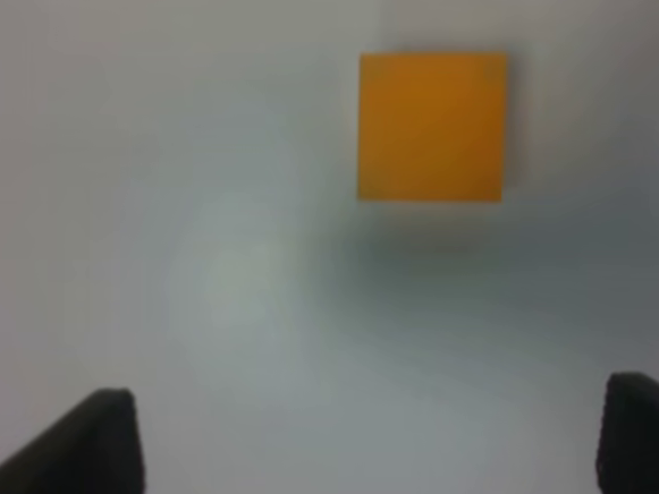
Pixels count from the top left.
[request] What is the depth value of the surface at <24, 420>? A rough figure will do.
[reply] 10 inches
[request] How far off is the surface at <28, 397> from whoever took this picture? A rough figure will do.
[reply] 10 inches
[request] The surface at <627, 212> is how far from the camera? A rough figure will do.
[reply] 9 inches
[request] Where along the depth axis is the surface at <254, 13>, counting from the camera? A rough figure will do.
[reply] 9 inches
